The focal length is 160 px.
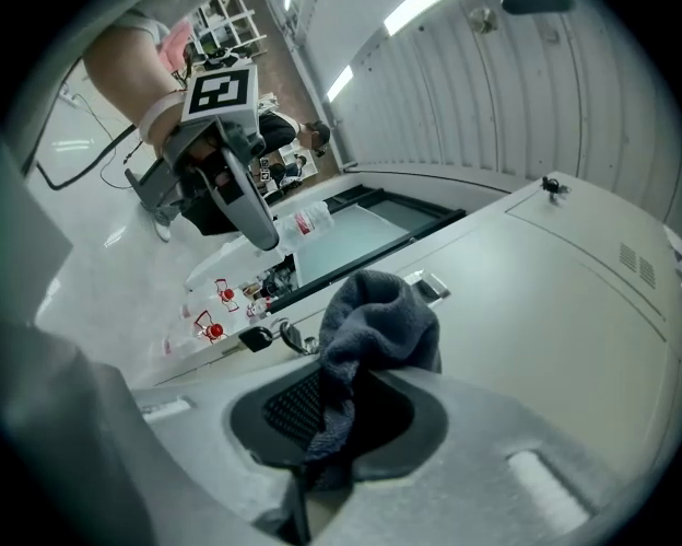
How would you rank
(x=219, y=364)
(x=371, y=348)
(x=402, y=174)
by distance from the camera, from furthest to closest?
(x=402, y=174) → (x=219, y=364) → (x=371, y=348)

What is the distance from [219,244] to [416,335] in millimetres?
2504

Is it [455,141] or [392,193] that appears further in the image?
[392,193]

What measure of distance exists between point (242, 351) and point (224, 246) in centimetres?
145.3

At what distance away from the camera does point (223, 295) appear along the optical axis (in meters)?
0.926

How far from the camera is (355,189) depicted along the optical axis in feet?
11.678

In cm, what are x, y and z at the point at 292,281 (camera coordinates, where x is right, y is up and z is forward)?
(-65.5, -11.8, 217.7)

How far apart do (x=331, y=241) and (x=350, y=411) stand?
2.118 m

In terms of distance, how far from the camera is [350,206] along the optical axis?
292.5cm

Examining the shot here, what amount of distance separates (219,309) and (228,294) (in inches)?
4.51

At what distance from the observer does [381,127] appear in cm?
226.4

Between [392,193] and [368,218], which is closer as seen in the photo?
[368,218]

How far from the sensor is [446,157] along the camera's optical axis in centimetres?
154.4

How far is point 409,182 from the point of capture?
81.22 inches

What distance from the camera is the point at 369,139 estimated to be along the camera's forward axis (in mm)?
2783

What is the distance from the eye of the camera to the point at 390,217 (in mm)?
2181

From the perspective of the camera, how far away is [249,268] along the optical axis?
1255 mm

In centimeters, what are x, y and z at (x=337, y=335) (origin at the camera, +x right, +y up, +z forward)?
(-0.2, -3.6, 9.3)

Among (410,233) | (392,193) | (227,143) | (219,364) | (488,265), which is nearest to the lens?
(227,143)

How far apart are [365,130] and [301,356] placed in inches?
156.35

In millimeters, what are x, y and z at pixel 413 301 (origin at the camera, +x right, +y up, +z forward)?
(42, -17, 91)

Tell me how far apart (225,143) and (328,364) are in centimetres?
18.7

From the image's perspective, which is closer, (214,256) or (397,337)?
(397,337)
